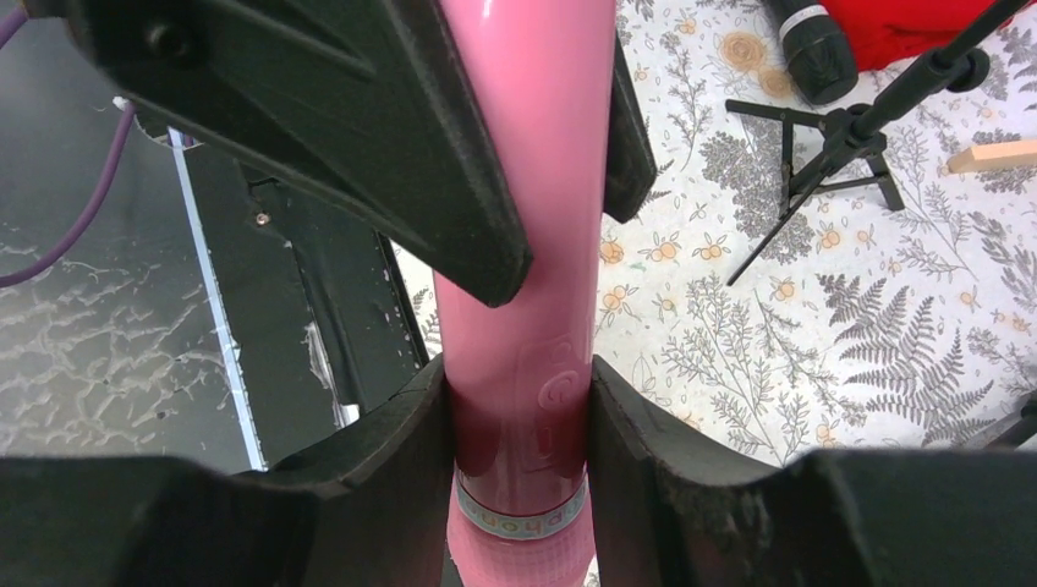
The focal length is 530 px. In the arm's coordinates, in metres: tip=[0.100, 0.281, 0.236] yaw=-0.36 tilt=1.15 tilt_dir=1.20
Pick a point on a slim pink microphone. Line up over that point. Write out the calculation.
Slim pink microphone: pixel (520, 379)
Where the gripper would land: (520, 364)
Error right in the image ~ -0.001 m
Error up in the image ~ -0.010 m
Image right, in the arm's axes = (cos(yaw), sin(yaw)) = (cos(-0.36), sin(-0.36)) = (0.936, -0.352)
Image up, in the arm's axes = (-sin(yaw), cos(yaw)) = (0.352, 0.936)
Move = error right * image right + error up * image up = -0.001 * (0.936, -0.352) + (-0.010) * (0.352, 0.936) = (-0.004, -0.009) m
Goal = tip + move = (0.100, 0.281) + (-0.004, -0.009) = (0.096, 0.272) m
Length of the move = sqrt((-0.004)**2 + (-0.009)**2) = 0.010 m
Already lined up (within 0.02 m)? 0.010 < 0.02, so yes
